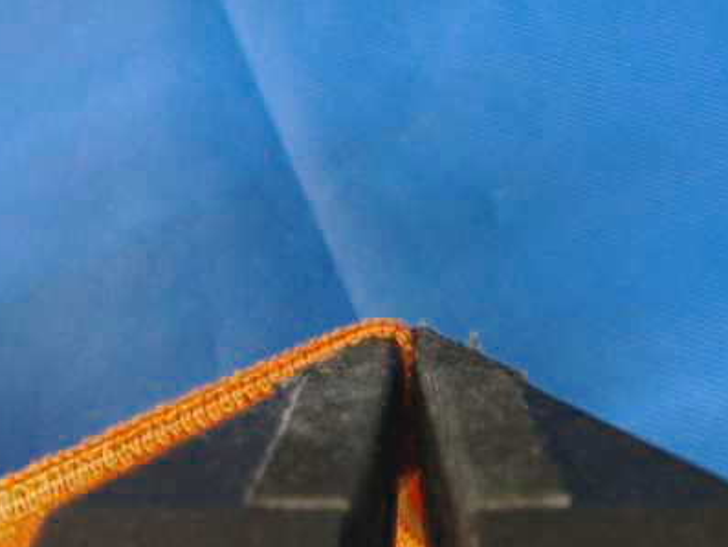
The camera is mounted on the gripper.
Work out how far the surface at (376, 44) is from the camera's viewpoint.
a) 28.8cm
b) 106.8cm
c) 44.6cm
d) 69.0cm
a
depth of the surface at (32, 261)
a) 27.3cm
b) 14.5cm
a
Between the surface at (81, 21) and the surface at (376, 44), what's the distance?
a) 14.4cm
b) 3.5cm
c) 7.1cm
c
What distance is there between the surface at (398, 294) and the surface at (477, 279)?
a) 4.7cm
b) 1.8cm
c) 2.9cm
b
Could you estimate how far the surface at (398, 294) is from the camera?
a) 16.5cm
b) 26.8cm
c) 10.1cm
b
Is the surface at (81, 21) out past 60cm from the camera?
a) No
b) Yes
a
